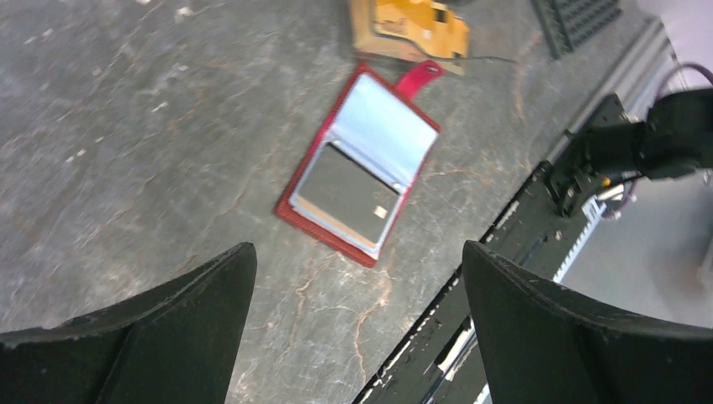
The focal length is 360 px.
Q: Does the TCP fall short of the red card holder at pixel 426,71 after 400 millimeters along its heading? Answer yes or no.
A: no
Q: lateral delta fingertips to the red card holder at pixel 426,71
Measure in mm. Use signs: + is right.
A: 63
